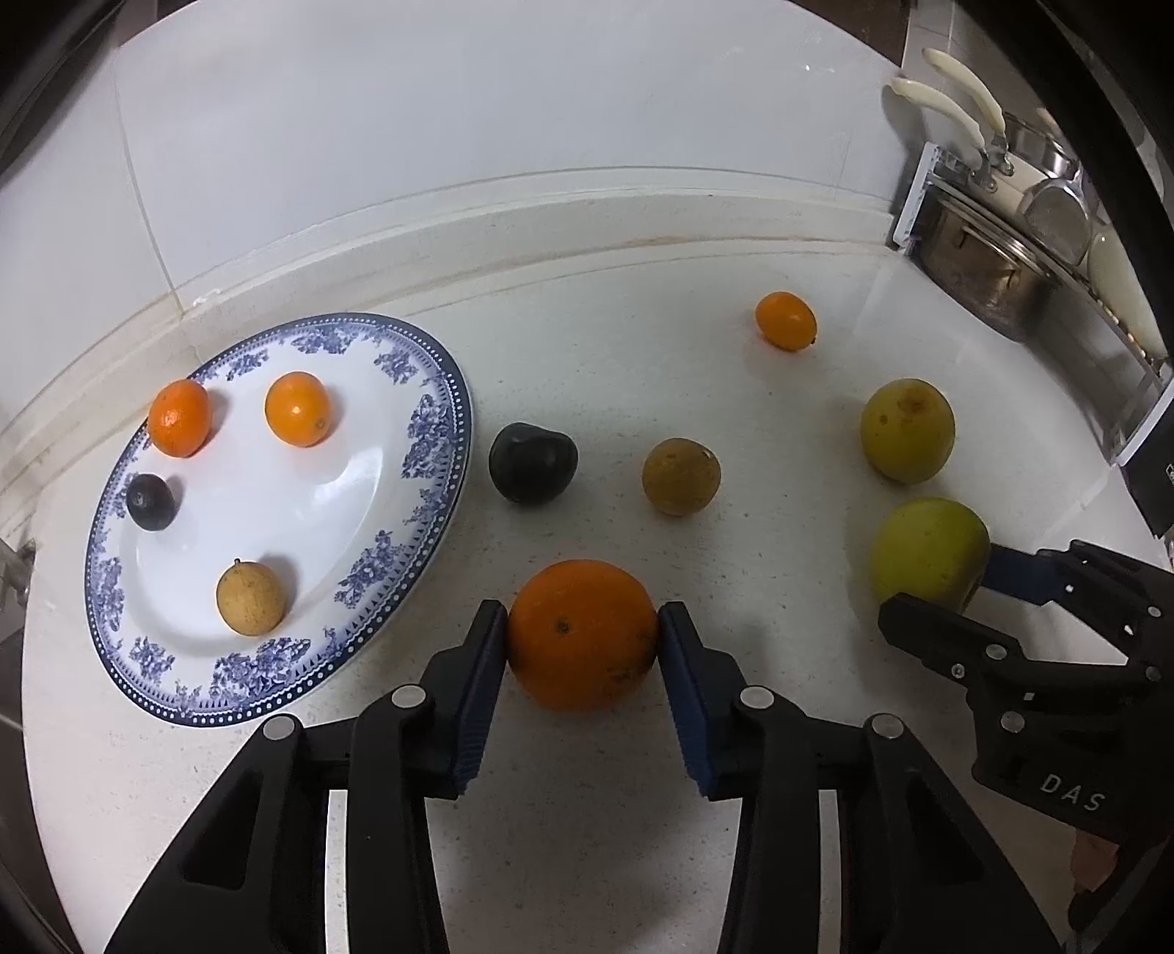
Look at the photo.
Seen from the wrist camera, is moving the yellow-green fruit at pixel x=908, y=430 toward the big orange at pixel x=580, y=661 a move to the right or to the left? left
Does the brown fruit at pixel x=681, y=478 have a width larger than 0.7 in? Return a boolean. true
Which way, left or right, should the blue-patterned white plate at pixel x=412, y=558 be dragged across the image to reach the brown fruit at pixel x=681, y=478? right
left or right: which way does the dark plum go to reach the yellow-green fruit at pixel x=908, y=430? right
Looking at the picture, is the big orange at pixel x=580, y=661 down or up from the dark plum? Just say which. down
Can you confirm whether the dark plum is wider than 0.52 in? Return a boolean. true
Toward the dark plum: does the big orange at pixel x=580, y=661 go closer to the camera or farther from the camera? farther
